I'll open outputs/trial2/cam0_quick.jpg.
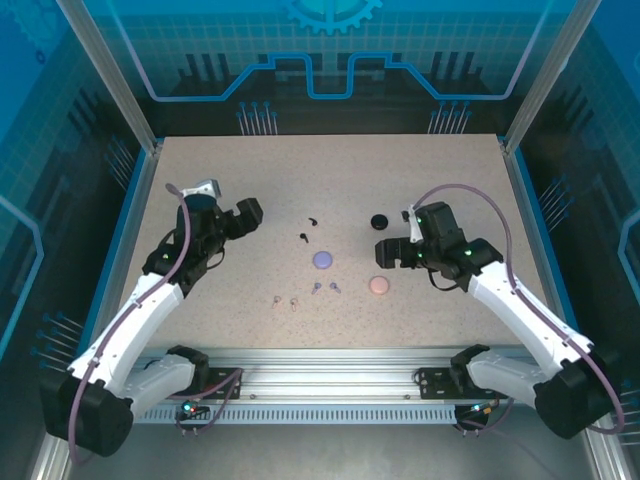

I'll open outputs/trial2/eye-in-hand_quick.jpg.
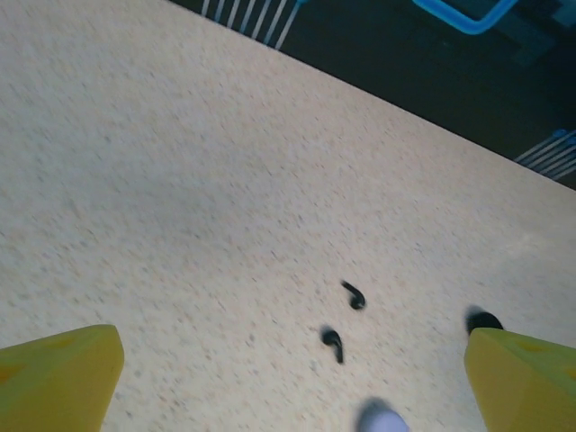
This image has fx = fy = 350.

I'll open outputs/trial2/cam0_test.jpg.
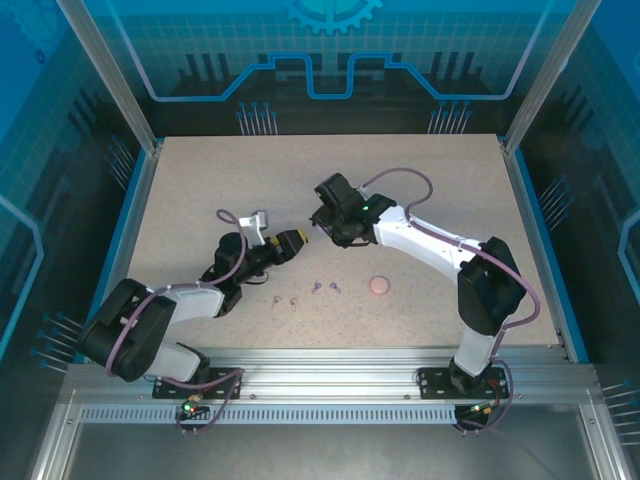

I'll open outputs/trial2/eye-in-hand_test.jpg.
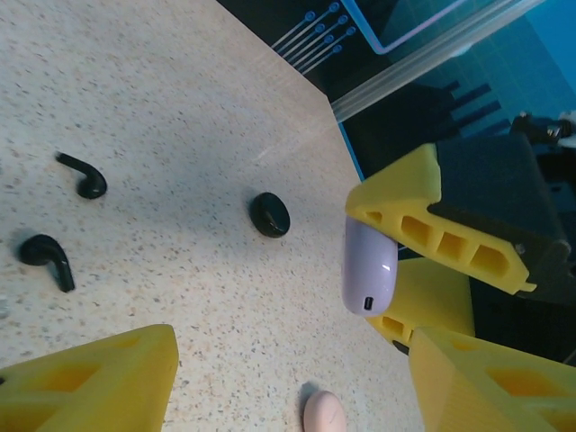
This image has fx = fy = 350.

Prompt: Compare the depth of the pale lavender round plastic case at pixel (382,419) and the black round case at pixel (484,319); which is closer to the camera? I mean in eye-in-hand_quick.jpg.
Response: the pale lavender round plastic case

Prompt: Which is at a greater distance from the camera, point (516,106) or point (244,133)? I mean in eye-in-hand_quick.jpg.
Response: point (516,106)

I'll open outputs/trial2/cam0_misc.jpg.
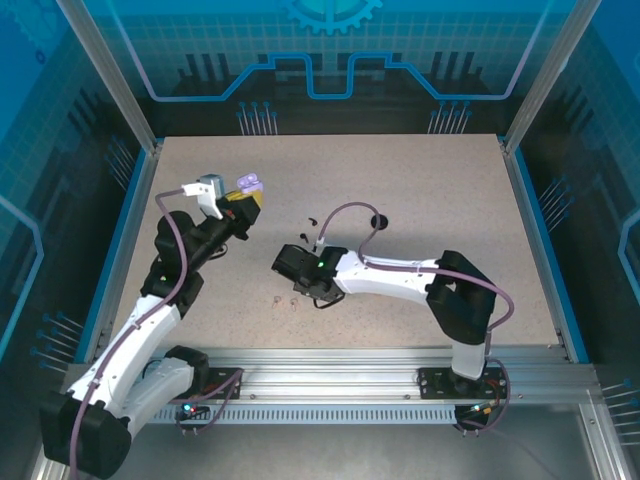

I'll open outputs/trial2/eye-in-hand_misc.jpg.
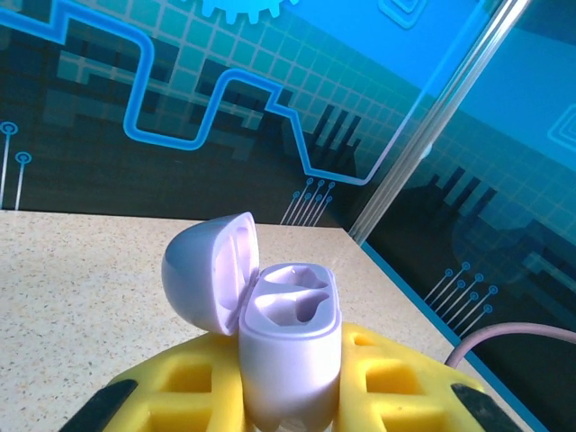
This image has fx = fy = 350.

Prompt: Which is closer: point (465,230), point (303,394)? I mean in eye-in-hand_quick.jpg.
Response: point (303,394)

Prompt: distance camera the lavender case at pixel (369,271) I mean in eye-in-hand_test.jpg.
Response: 128 millimeters

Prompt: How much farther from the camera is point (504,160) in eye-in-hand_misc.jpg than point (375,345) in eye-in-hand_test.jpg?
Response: 280 millimeters

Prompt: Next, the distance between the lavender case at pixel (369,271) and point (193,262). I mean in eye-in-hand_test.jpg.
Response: 167 millimeters

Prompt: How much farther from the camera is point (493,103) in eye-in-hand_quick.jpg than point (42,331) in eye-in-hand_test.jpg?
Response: 400 millimeters

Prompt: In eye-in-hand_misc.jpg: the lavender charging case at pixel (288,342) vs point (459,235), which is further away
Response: point (459,235)

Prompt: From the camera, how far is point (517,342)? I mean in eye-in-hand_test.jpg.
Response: 144 millimeters

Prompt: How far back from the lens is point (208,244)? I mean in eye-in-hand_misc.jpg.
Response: 70 millimeters

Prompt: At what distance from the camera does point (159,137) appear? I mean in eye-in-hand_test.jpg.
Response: 288 millimeters

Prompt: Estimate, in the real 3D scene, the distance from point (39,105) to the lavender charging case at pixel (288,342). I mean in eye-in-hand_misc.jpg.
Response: 522 millimeters

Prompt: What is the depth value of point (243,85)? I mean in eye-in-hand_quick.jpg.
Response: 450 millimeters

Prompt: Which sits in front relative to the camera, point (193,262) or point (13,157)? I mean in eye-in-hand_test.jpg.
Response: point (13,157)

